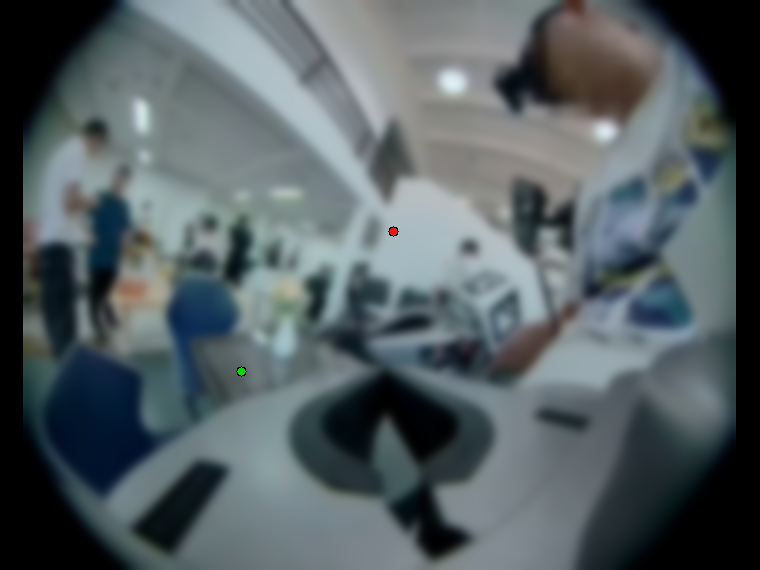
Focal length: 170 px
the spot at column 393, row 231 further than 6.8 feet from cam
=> Yes.
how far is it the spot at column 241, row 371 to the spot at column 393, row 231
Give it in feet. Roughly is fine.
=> ~13 feet.
